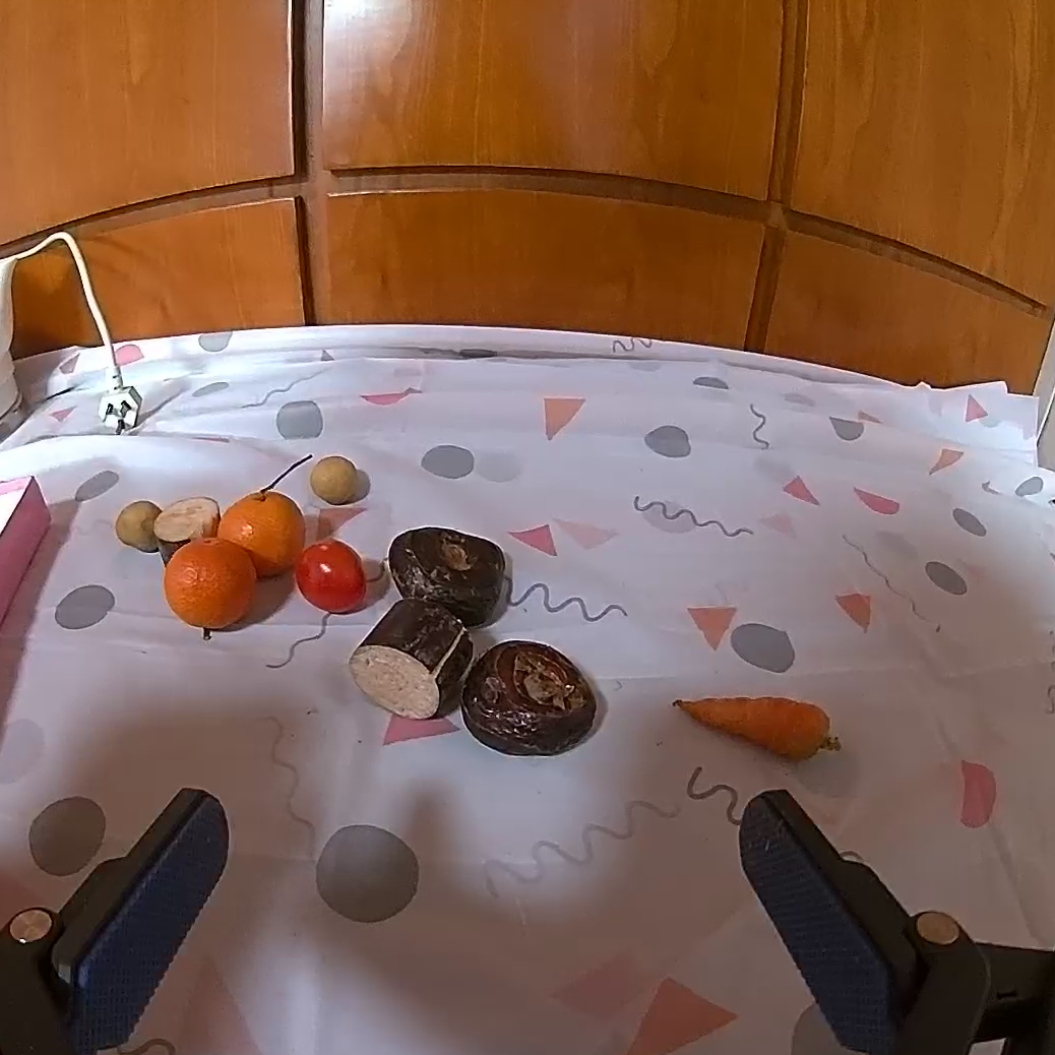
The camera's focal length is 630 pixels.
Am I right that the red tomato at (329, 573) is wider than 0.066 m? No
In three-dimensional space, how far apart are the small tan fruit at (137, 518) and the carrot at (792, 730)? 0.298 m
